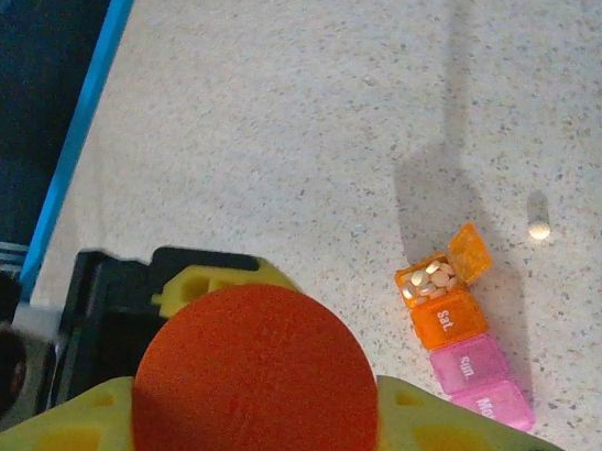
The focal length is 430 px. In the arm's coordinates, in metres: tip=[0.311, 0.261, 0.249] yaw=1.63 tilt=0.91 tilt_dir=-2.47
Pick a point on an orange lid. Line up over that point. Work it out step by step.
Orange lid: pixel (255, 389)
Going straight down, the gripper lands at: (468, 369)
Offset right in the picture ≈ 0.012 m, ignoring height (the point only appears left of the landing spot because of the viewpoint)
Offset up in the picture ≈ 0.005 m, ignoring height (the point only appears below the landing spot because of the viewpoint)
Picture right, in the arm's axes = (cos(yaw), sin(yaw)) = (cos(1.63), sin(1.63)) = (-0.059, 0.998)
Picture up, in the arm's axes = (-sin(yaw), cos(yaw)) = (-0.998, -0.059)
Move = offset right × picture right + offset up × picture up = 0.012 × (-0.059, 0.998) + 0.005 × (-0.998, -0.059) = (-0.006, 0.012) m
New position = tip + move = (0.311, 0.261) + (-0.006, 0.012) = (0.305, 0.273) m
Distance to move = √((-0.006)² + 0.012²) = 0.013 m
Lined up before moving (within 0.02 m)? 0.013 < 0.02, so yes
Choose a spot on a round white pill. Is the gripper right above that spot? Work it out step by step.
Round white pill: pixel (539, 230)
Going straight down, the gripper lands at: (468, 369)
Offset right in the picture ≈ 0.048 m
Offset up in the picture ≈ 0.083 m
Picture right, in the arm's axes = (cos(yaw), sin(yaw)) = (cos(1.63), sin(1.63)) = (-0.059, 0.998)
Picture up, in the arm's axes = (-sin(yaw), cos(yaw)) = (-0.998, -0.059)
Move = offset right × picture right + offset up × picture up = 0.048 × (-0.059, 0.998) + 0.083 × (-0.998, -0.059) = (-0.086, 0.043) m
New position = tip + move = (0.311, 0.261) + (-0.086, 0.043) = (0.225, 0.304) m
Distance to move = √((-0.086)² + 0.043²) = 0.096 m
Lined up (within 0.02 m)? 0.096 ≥ 0.02, so no
